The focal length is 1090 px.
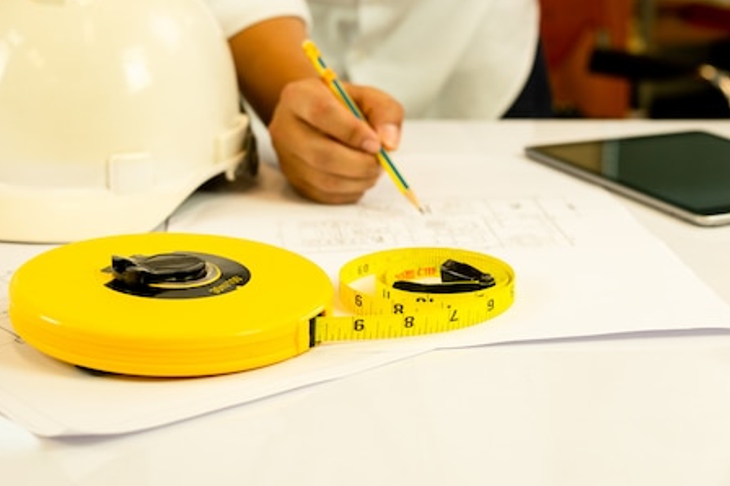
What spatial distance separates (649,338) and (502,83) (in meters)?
0.82

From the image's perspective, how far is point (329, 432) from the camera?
48cm

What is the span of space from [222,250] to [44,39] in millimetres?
216

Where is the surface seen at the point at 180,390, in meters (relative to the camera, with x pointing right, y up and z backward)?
(-0.09, -0.07, -0.51)

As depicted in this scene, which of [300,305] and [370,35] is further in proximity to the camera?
[370,35]

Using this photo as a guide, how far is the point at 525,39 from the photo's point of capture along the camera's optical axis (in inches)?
54.3

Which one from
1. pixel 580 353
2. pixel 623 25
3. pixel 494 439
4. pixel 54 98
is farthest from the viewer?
pixel 623 25

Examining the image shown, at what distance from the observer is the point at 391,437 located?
0.48 m

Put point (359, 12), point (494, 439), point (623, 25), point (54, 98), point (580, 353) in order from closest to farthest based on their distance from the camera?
point (494, 439), point (580, 353), point (54, 98), point (359, 12), point (623, 25)

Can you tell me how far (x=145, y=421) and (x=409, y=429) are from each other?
0.12 meters

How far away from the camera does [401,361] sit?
1.83ft

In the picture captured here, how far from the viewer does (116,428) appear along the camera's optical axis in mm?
473

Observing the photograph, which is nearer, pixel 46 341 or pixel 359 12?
pixel 46 341

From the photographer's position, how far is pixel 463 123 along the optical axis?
115cm

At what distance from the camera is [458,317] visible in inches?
23.0

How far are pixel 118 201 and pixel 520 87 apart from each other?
74cm

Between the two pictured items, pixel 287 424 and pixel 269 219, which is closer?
pixel 287 424

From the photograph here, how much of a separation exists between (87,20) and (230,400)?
341mm

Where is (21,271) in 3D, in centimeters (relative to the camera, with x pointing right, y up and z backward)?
(-18, -1, -57)

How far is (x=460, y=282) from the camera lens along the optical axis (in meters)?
0.62

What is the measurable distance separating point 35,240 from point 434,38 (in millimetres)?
690

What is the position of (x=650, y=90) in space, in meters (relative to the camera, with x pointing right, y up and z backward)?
(1.01, 0.54, -3.82)

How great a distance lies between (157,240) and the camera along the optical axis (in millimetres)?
638
